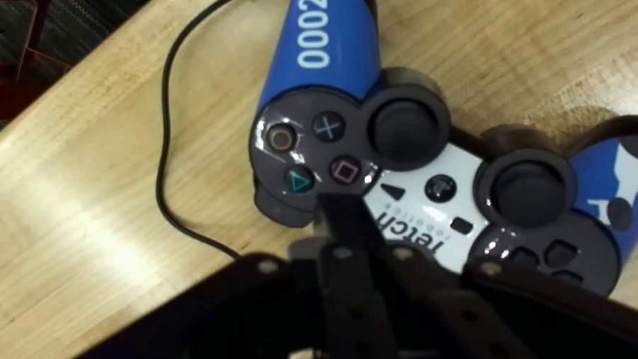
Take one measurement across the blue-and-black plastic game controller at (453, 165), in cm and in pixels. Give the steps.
Real size ~ 13.4 cm
Edge pixels: (268, 74), (631, 253)
Size in the image = sqrt((631 - 268)**2 + (253 - 74)**2) = 405 px
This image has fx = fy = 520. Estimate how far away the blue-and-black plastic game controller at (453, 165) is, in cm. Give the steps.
Distance from the camera = focal length * real size / size in the image = 520 * 13.4 / 405 = 17.2 cm
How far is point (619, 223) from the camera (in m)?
0.170
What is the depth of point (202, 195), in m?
0.244
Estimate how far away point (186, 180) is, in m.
0.244
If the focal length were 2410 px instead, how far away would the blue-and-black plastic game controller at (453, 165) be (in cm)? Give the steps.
Distance from the camera = focal length * real size / size in the image = 2410 * 13.4 / 405 = 79.7 cm
